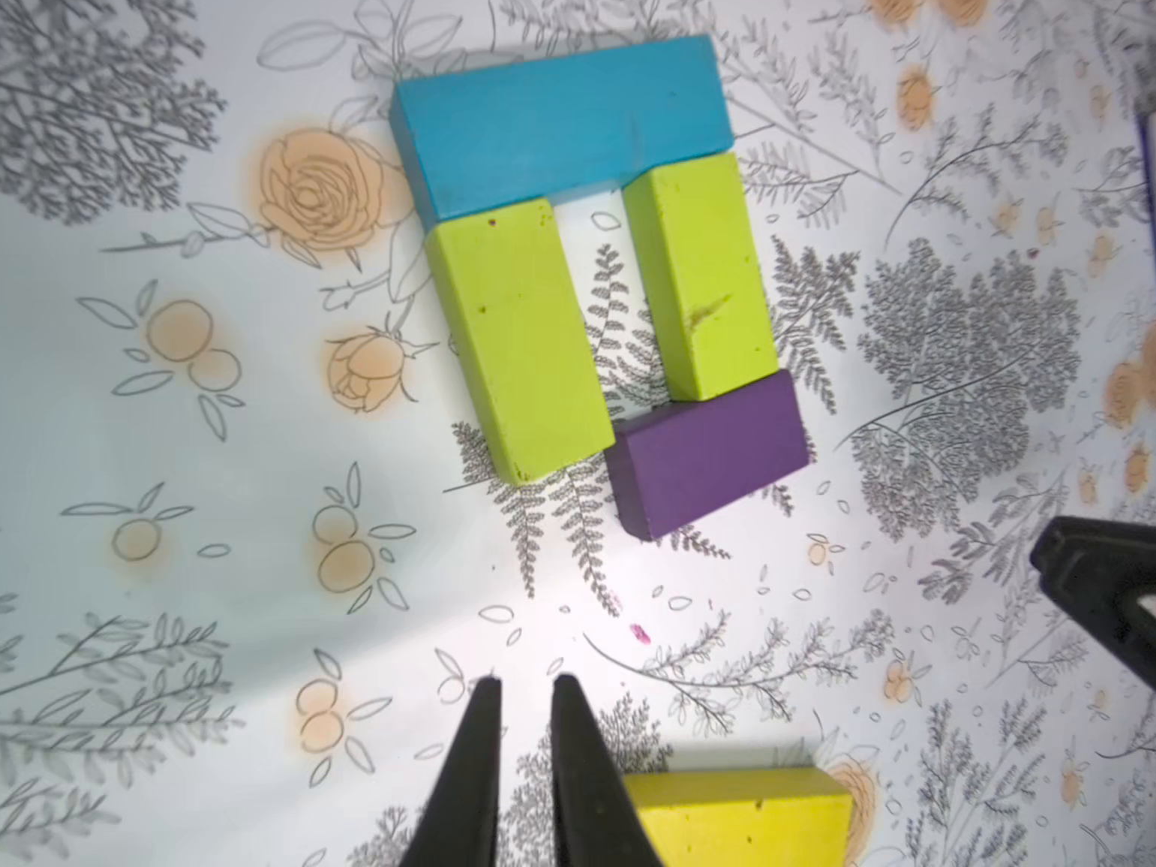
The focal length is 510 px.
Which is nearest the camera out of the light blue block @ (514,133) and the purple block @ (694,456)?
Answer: The light blue block.
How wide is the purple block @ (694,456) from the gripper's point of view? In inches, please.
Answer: 1.2 inches.
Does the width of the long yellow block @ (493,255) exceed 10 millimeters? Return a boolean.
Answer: True
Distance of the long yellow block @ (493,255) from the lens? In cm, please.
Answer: 11.7 centimeters.
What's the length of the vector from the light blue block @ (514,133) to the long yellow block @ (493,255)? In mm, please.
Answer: 28 millimeters.
